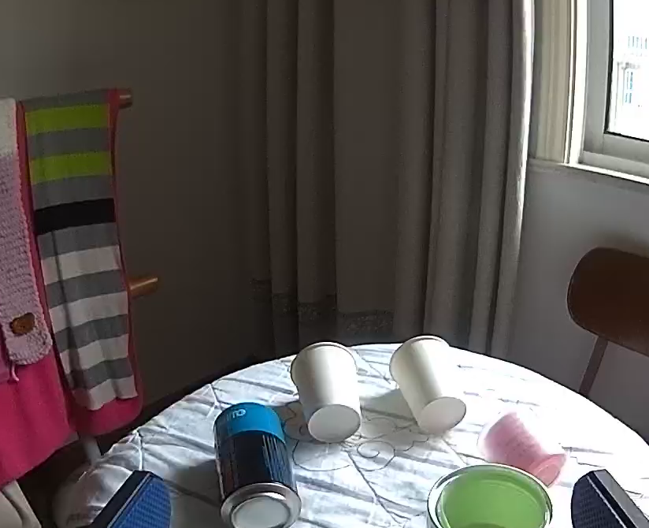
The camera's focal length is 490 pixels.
What's the camera's distance to the spot at pixel (453, 258)? Tell me briefly. Answer: 99.4 centimetres.
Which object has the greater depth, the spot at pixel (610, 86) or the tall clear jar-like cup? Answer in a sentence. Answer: This image doesn't seem to have a tall clear jar-like cup in it.
Which object has the greater depth, the blue can or the spot at pixel (343, 423)? Answer in a sentence. Answer: It would be the spot at pixel (343, 423).
